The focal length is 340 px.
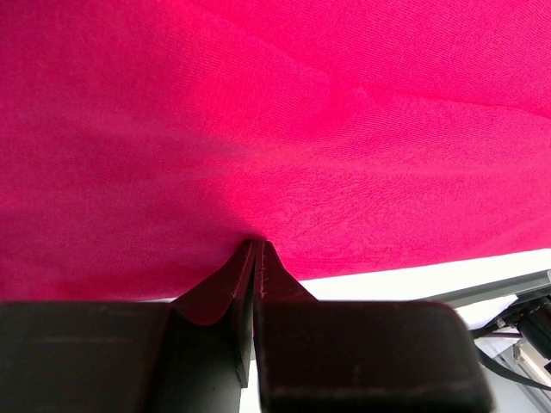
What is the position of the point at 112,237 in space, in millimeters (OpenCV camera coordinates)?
(-56, 10, 119)

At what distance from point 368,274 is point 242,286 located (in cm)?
14.3

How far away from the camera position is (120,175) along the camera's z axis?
10.4 centimetres

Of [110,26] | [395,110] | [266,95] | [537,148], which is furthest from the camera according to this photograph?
[537,148]

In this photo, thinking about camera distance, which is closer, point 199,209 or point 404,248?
point 199,209

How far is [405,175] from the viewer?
0.513ft

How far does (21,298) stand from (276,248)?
0.102 m

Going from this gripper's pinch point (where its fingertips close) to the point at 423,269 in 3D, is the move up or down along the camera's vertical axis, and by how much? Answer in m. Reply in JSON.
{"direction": "down", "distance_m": 0.027}

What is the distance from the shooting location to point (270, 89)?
0.332 feet

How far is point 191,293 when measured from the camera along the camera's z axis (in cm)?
8.7

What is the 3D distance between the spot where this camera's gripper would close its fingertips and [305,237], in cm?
2.5

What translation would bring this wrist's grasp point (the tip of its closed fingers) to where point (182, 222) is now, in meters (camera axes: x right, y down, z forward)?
(-0.027, -0.012, -0.022)

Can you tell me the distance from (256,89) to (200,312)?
65mm

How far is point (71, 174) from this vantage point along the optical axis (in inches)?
3.86

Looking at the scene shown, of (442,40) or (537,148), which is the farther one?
(537,148)

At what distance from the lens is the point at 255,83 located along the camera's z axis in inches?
3.88

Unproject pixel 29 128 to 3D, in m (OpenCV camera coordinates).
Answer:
(-0.061, -0.021, 0.086)

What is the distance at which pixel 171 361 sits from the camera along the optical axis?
37 mm

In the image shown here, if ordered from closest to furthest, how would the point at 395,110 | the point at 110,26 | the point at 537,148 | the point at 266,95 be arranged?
1. the point at 110,26
2. the point at 266,95
3. the point at 395,110
4. the point at 537,148

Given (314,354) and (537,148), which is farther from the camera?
(537,148)

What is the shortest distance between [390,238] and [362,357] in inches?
6.72

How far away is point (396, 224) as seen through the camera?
183mm

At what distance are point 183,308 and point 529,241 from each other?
30.3 centimetres

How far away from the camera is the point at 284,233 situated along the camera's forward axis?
0.503 ft

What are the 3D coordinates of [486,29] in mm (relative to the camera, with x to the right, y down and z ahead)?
(77, -63, 118)

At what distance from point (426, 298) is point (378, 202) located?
174mm

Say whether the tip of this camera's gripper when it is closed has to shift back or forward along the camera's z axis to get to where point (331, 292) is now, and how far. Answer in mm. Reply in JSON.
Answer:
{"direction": "forward", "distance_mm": 63}
